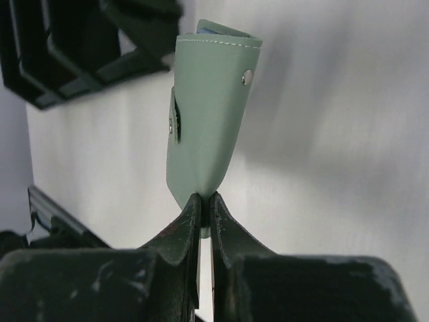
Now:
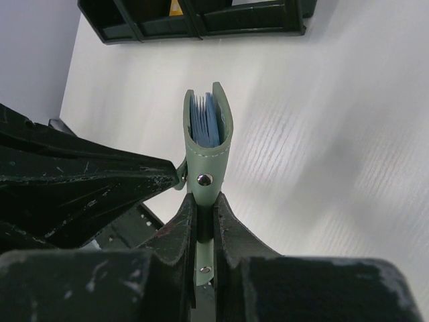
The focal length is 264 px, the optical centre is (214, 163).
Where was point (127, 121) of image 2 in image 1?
[81, 175]
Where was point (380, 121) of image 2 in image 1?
[251, 127]
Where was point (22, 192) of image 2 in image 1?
out of view
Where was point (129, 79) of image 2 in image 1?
[73, 137]
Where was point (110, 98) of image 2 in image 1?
[64, 158]
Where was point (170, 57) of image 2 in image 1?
[95, 109]
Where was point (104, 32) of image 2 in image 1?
[38, 103]
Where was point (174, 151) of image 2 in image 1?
[121, 194]
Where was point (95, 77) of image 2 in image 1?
[49, 141]
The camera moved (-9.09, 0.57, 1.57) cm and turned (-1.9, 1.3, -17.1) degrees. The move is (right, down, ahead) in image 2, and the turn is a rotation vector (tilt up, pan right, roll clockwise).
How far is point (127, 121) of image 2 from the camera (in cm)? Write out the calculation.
In image 1: (81, 175)
Lens distortion: small
With the camera's turn undone = (81, 175) rotated by (1.9, -1.3, 17.1) degrees = (77, 125)
Parallax in x = 77 - 127 = -50 px
Pixels from centre = 77 - 214 = -137 px
Depth = (focal length * move right - pixels from centre * move ahead) / parallax = (264 * (-9.09) - (-137) * 1.57) / (-50) = (-2399.76 - (-215.09)) / (-50) = -2184.67 / (-50) = 43.7 cm
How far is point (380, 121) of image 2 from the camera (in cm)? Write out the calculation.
In image 1: (251, 127)
Lens distortion: small
With the camera's turn undone = (251, 127) rotated by (1.9, -1.3, 17.1) degrees = (255, 130)
Parallax in x = 255 - 380 = -125 px
Pixels from centre = 255 - 214 = 41 px
Depth = (focal length * move right - pixels from centre * move ahead) / parallax = (264 * (-9.09) - 41 * 1.57) / (-125) = (-2399.76 - 64.37) / (-125) = -2464.13 / (-125) = 19.7 cm
